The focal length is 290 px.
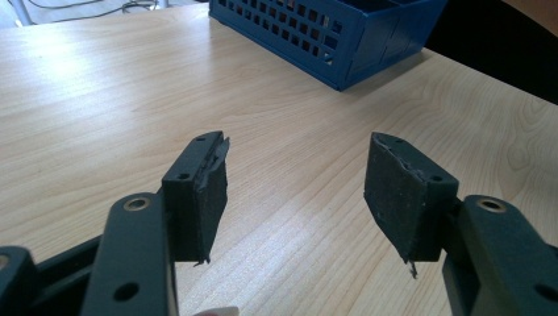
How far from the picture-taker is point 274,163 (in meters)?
0.235

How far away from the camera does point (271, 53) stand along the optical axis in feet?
1.241

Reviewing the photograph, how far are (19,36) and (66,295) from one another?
37.8 cm

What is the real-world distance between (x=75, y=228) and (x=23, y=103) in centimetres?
14.4

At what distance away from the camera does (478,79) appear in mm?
433

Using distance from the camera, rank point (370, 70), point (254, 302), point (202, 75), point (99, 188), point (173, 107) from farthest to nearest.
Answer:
1. point (370, 70)
2. point (202, 75)
3. point (173, 107)
4. point (99, 188)
5. point (254, 302)

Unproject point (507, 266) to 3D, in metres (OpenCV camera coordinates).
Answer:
(0.044, 0.021, 0.054)

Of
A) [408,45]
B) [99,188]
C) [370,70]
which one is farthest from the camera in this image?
[408,45]

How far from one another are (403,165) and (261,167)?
0.499 ft

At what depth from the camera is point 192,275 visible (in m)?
0.162

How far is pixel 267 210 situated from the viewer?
0.202 m

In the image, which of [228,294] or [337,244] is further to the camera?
[337,244]

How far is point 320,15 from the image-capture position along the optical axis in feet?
1.012

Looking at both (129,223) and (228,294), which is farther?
(228,294)

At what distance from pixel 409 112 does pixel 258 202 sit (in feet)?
0.737

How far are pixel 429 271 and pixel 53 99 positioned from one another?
328 millimetres

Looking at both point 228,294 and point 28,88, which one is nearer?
point 228,294

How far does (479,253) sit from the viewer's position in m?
0.061

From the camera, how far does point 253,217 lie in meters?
0.195

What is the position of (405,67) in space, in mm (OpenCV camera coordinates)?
(190, -132, 418)

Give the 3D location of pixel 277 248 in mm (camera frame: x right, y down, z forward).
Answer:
(0, 58, 182)

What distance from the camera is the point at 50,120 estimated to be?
229 mm

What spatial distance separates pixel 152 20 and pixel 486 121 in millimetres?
455
